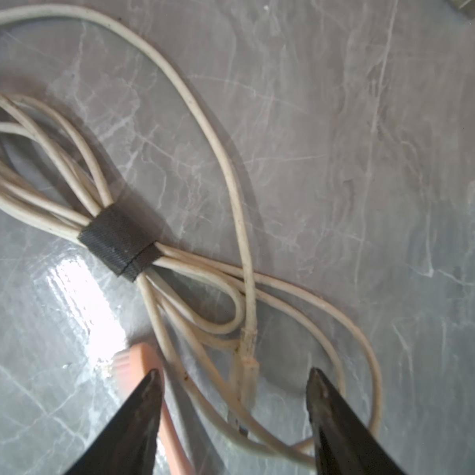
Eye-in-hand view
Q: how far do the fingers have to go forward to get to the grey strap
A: 26 millimetres
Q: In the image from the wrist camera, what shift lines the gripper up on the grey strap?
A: 45 millimetres to the left / 40 millimetres up
